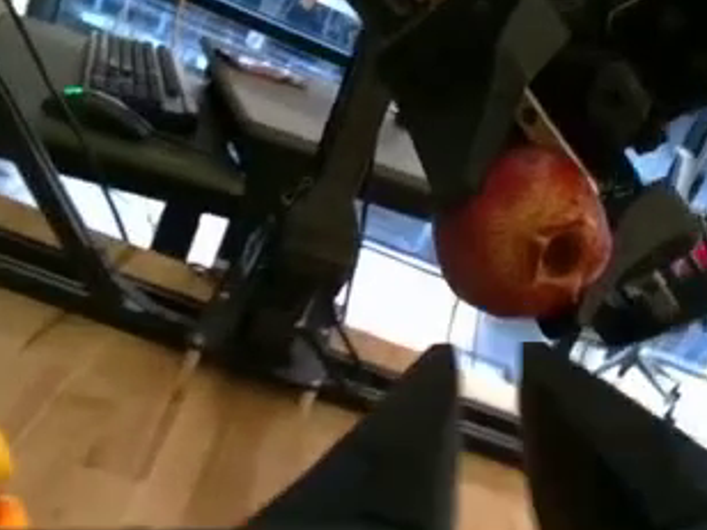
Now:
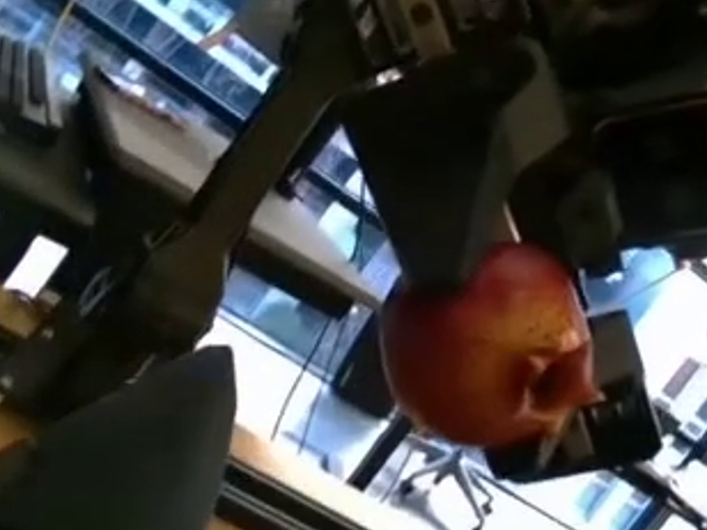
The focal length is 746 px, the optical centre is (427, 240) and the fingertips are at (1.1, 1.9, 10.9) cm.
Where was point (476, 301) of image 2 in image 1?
[489, 200]
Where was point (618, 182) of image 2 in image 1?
[634, 63]
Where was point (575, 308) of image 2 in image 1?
[586, 188]
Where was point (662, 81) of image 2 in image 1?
out of view
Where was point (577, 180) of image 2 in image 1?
[597, 71]
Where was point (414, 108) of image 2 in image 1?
[430, 48]
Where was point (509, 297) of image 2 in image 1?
[514, 191]
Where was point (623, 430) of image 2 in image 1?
[706, 285]
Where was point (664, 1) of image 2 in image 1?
out of view
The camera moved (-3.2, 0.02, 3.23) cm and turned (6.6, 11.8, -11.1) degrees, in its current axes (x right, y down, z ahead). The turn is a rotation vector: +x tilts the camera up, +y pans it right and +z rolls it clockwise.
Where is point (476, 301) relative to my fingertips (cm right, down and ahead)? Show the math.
In image 1: (489, 200)
Lens distortion: small
Without the rotation = (489, 200) rotated by (-6.6, -11.8, 11.1) degrees = (334, 284)
Parallax in x = 334 − 476 = -142 px
Pixels from centre = 334 − 427 = -93 px
Depth = (focal length × move right − pixels from centre × move ahead) ÷ parallax = (746 × (-3.2) − (-93) × 3.23) ÷ (-142) = (-2387.2 − (-300.39)) ÷ (-142) = -2086.81 ÷ (-142) = 14.7 cm
Right of the camera = (x − centre x) × depth ÷ focal length = (476 − 427) × 14.7 ÷ 746 = 1.0 cm
Down from the camera = (y − centre y) × depth ÷ focal length = (301 − 240) × 14.7 ÷ 746 = 1.2 cm
From the fingertips = (right, down, depth) − fingertips = (1.0, 1.2, 14.7) − (1.1, 1.9, 10.9) = (-0.1, -0.7, 3.8) cm
Is that point where the fingertips would close? no
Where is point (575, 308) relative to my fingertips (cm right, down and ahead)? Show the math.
In image 1: (586, 188)
Lens distortion: small
Without the rotation = (586, 188) rotated by (-6.6, -11.8, 11.1) degrees = (429, 290)
Parallax in x = 429 − 575 = -146 px
Pixels from centre = 429 − 427 = 2 px
Depth = (focal length × move right − pixels from centre × move ahead) ÷ parallax = (746 × (-3.2) − 2 × 3.23) ÷ (-146) = (-2387.2 − 6.46) ÷ (-146) = -2393.66 ÷ (-146) = 16.4 cm
Right of the camera = (x − centre x) × depth ÷ focal length = (575 − 427) × 16.4 ÷ 746 = 3.3 cm
Down from the camera = (y − centre y) × depth ÷ focal length = (308 − 240) × 16.4 ÷ 746 = 1.5 cm
From the fingertips = (right, down, depth) − fingertips = (3.3, 1.5, 16.4) − (1.1, 1.9, 10.9) = (2.2, -0.4, 5.5) cm
Is that point where the fingertips would close? no
